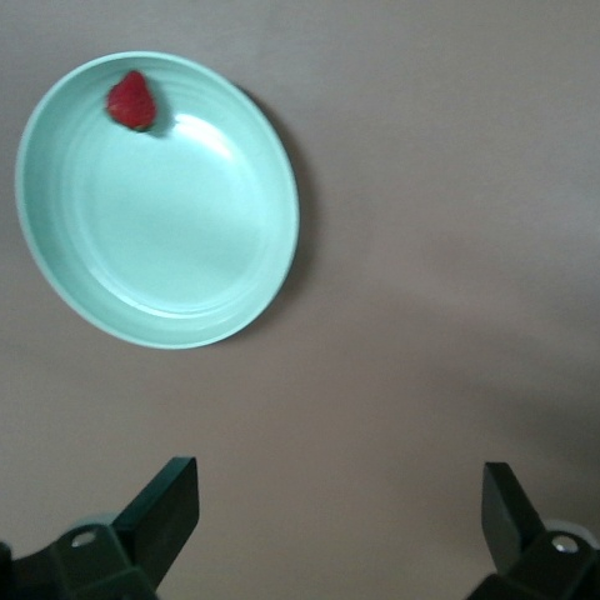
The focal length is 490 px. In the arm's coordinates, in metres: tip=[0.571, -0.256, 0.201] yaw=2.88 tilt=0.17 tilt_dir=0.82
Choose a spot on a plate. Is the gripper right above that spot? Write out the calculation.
Plate: pixel (155, 219)
Where the gripper would land: (379, 323)
Offset right in the image ~ -0.163 m
Offset up in the image ~ 0.079 m
Image right, in the arm's axes = (cos(yaw), sin(yaw)) = (cos(2.88), sin(2.88)) = (-0.966, 0.259)
Image up, in the arm's axes = (-sin(yaw), cos(yaw)) = (-0.259, -0.966)
Move = offset right * image right + offset up * image up = -0.163 * (-0.966, 0.259) + 0.079 * (-0.259, -0.966) = (0.137, -0.119) m
Target = tip + move = (0.571, -0.256) + (0.137, -0.119) = (0.708, -0.375) m
Length of the move = sqrt(0.137**2 + (-0.119)**2) = 0.181 m
Lined up (within 0.02 m)? 0.181 >= 0.02, so no
